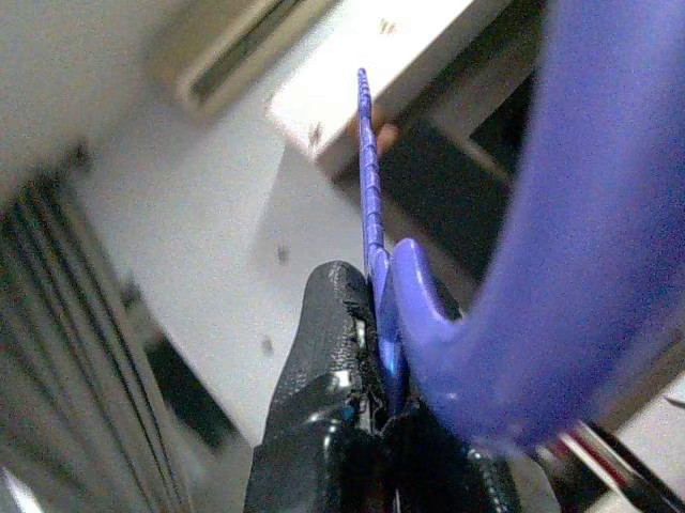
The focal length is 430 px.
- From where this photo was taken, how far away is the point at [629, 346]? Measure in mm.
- It's 57 mm away.
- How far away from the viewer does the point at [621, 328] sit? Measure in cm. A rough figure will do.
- Roughly 6 cm.
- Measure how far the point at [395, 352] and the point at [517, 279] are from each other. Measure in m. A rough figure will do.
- Just about 0.02 m.
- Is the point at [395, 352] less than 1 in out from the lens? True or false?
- False.
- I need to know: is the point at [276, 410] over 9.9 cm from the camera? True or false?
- False.
